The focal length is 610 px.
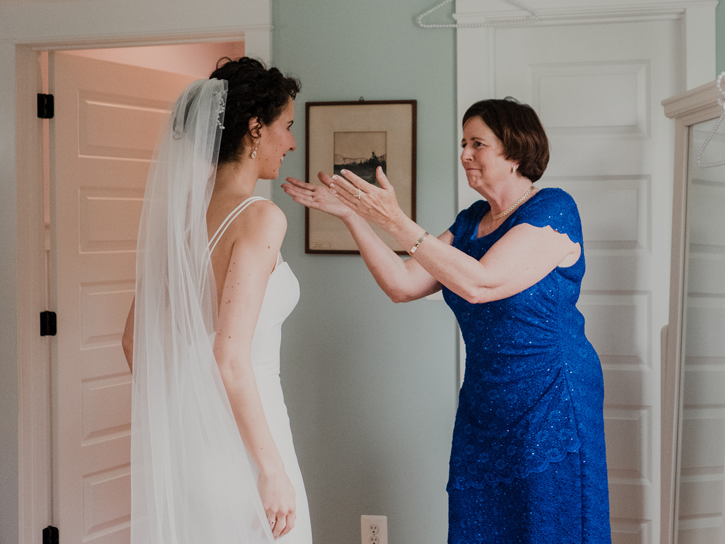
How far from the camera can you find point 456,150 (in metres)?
2.24

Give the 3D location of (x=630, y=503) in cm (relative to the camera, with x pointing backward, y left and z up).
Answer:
(-224, -99, -86)

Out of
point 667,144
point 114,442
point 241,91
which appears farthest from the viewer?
point 114,442

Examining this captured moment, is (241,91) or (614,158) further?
(614,158)

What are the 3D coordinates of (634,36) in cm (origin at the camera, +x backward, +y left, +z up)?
(-217, -98, 85)

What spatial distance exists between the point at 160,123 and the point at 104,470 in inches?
64.2

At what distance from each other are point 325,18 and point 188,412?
1634 mm

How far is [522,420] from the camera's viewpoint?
5.11 ft

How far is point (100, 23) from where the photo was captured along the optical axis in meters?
2.39

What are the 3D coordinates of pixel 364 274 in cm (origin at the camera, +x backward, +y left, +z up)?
(-231, -1, -1)

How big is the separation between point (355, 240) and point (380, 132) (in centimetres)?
65

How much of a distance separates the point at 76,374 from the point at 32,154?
957 mm

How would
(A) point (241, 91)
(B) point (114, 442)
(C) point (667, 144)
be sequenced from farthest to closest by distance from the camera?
(B) point (114, 442)
(C) point (667, 144)
(A) point (241, 91)

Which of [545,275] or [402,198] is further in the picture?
[402,198]

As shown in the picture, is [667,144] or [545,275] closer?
[545,275]

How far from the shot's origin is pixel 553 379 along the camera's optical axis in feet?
5.15

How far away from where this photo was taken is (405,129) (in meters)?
2.25

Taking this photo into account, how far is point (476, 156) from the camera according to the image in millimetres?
1712

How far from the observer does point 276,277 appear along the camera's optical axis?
1.41m

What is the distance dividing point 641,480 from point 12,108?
9.35ft

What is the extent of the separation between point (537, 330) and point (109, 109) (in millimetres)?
2173

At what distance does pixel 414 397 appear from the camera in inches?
90.7

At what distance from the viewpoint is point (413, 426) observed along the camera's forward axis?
90.8 inches
